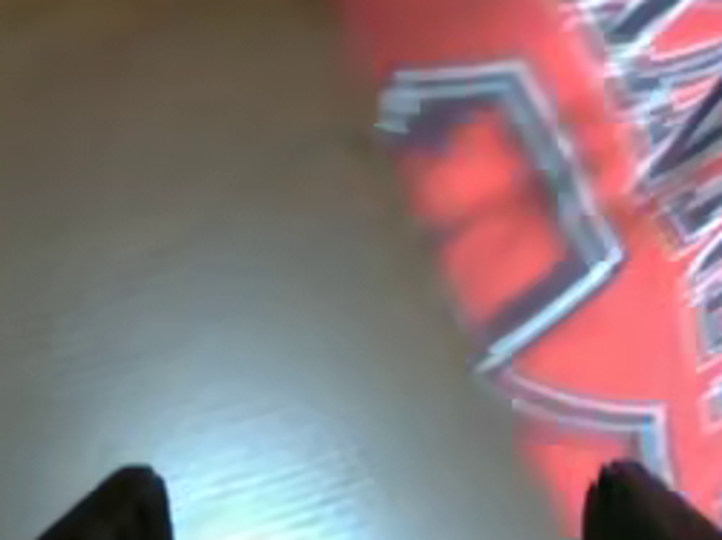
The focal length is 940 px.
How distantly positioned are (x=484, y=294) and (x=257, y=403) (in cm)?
6.2

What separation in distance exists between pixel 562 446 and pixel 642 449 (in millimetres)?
18

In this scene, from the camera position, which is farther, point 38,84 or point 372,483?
point 372,483

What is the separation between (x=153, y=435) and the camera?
223 millimetres

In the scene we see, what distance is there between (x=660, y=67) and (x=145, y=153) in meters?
0.115

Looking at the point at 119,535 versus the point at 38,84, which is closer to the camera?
the point at 119,535

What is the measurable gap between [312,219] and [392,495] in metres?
0.074

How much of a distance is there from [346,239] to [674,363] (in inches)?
3.18

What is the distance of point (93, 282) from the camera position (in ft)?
0.698

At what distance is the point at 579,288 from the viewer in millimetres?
205

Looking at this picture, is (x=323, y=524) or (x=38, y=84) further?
(x=323, y=524)

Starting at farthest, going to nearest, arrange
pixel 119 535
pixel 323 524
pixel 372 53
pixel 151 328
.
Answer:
pixel 323 524, pixel 151 328, pixel 372 53, pixel 119 535

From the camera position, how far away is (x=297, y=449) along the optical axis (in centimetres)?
23.3

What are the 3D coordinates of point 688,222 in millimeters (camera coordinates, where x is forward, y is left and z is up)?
(206, -73, 11)

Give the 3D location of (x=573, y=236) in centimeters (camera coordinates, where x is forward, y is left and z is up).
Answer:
(20.2, -4.6, 0.7)

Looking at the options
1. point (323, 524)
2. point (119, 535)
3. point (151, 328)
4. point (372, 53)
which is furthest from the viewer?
point (323, 524)

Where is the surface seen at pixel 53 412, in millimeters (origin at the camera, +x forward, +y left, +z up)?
(216, 69, -32)

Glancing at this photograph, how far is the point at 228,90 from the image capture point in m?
0.212

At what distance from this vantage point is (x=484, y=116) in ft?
0.642

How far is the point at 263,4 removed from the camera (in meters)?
0.210

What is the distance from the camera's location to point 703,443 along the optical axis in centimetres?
22.1

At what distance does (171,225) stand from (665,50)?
0.116 meters

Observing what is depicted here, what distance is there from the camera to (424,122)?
198mm
